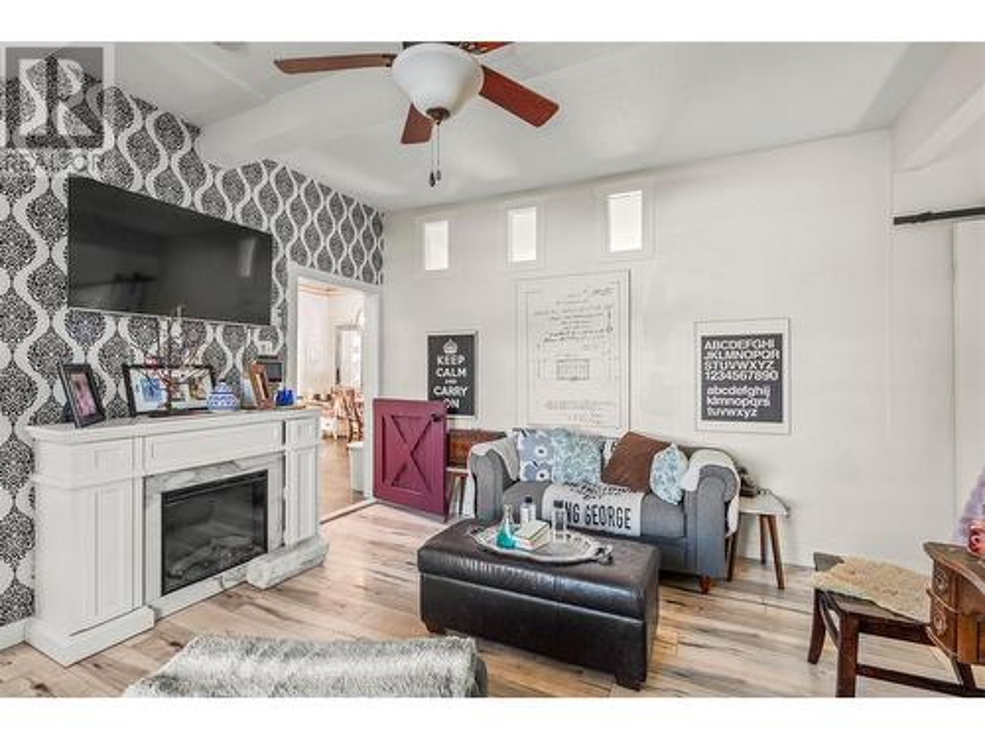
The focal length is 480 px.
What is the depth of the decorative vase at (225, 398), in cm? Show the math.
Edge pixels: (207, 400), (239, 400)
Actual size ~ 19.7 cm
Apparent size = 239 - 207 = 32 px
Distance = focal length * actual size / apparent size = 480 * 19.7 / 32 = 295.5 cm
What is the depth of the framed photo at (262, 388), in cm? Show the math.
Edge pixels: (255, 361), (265, 408)
Actual size ~ 32.6 cm
Apparent size = sqrt((265 - 255)**2 + (408 - 361)**2) = 48 px
Distance = focal length * actual size / apparent size = 480 * 32.6 / 48 = 326.0 cm
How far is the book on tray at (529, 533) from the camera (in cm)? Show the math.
Edge pixels: (514, 535), (550, 535)
Actual size ~ 17.5 cm
Apparent size = 550 - 514 = 36 px
Distance = focal length * actual size / apparent size = 480 * 17.5 / 36 = 233.3 cm
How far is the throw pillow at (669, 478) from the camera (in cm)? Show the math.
Edge pixels: (673, 444), (663, 501)
Actual size ~ 36.5 cm
Apparent size = sqrt((673 - 663)**2 + (501 - 444)**2) = 58 px
Distance = focal length * actual size / apparent size = 480 * 36.5 / 58 = 302.1 cm
